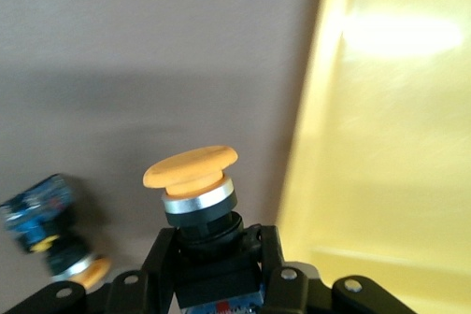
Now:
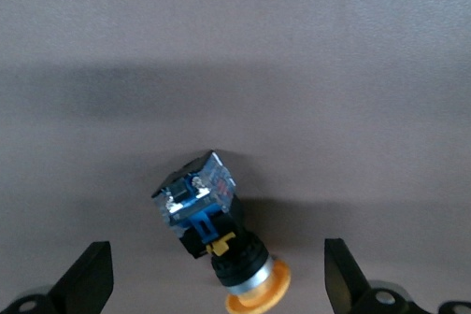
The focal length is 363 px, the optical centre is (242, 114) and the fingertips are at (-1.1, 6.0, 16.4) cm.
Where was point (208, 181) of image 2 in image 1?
[39, 198]
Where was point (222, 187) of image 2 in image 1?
[55, 201]
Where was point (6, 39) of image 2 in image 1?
out of view
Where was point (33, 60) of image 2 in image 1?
out of view
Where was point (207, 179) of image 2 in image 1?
[38, 197]
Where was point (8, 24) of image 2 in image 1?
out of view
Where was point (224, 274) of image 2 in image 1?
[48, 267]
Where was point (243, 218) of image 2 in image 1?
[70, 225]
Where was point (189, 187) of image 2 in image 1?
[24, 202]
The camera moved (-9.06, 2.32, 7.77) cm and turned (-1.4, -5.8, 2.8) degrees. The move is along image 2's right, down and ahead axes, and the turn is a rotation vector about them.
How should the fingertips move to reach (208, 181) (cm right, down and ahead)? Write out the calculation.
Match in image 1: (39, 198)
Lens distortion: small
Without the rotation = (39, 198) rotated by (1.4, 5.8, -2.8) degrees = (90, 193)
Parallax in x = 90 - 208 = -118 px
Pixels from centre = 90 - 242 = -152 px
Depth = (focal length * move right - pixels from centre * move ahead) / parallax = (363 * (-9.06) - (-152) * 7.77) / (-118) = (-3288.78 - (-1181.04)) / (-118) = -2107.74 / (-118) = 17.9 cm
Right of the camera = (x - centre x) * depth / focal length = (208 - 242) * 17.9 / 363 = -1.7 cm
Down from the camera = (y - centre y) * depth / focal length = (181 - 114) * 17.9 / 363 = 3.3 cm
From the fingertips = (right, down, depth) - fingertips = (-1.7, 3.3, 17.9) - (-1.1, 6.0, 16.4) = (-0.6, -2.7, 1.5) cm
Between the fingers? no
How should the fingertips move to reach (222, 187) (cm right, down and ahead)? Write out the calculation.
Match in image 1: (55, 201)
Lens distortion: small
Without the rotation = (55, 201) rotated by (1.4, 5.8, -2.8) degrees = (104, 196)
Parallax in x = 104 - 222 = -118 px
Pixels from centre = 104 - 242 = -138 px
Depth = (focal length * move right - pixels from centre * move ahead) / parallax = (363 * (-9.06) - (-138) * 7.77) / (-118) = (-3288.78 - (-1072.26)) / (-118) = -2216.52 / (-118) = 18.8 cm
Right of the camera = (x - centre x) * depth / focal length = (222 - 242) * 18.8 / 363 = -1.0 cm
Down from the camera = (y - centre y) * depth / focal length = (187 - 114) * 18.8 / 363 = 3.8 cm
From the fingertips = (right, down, depth) - fingertips = (-1.0, 3.8, 18.8) - (-1.1, 6.0, 16.4) = (0.1, -2.2, 2.4) cm
Between the fingers? no
